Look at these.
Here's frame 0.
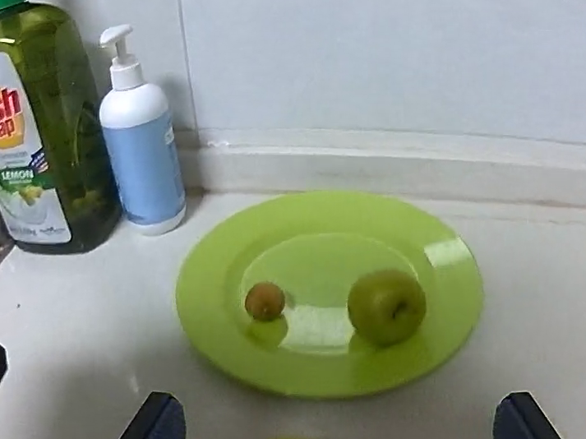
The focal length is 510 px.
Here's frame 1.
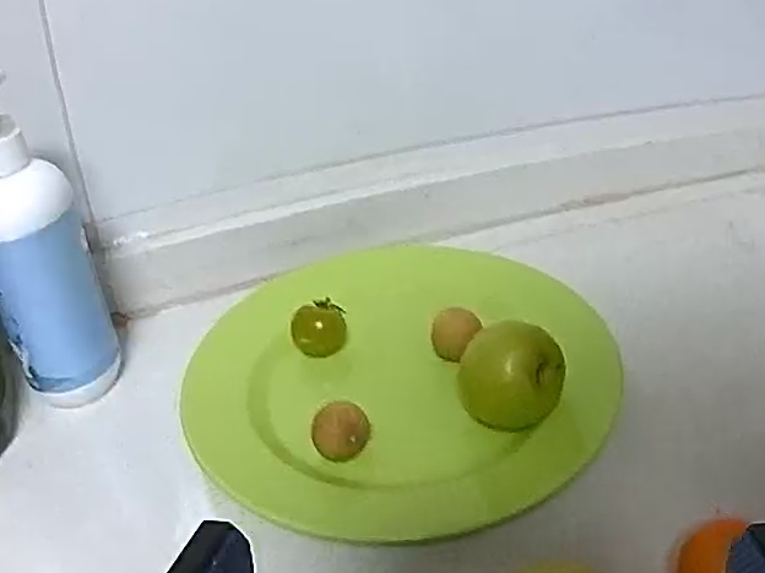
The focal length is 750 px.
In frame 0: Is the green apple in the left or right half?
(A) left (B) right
B
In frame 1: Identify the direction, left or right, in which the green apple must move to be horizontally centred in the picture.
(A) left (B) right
A
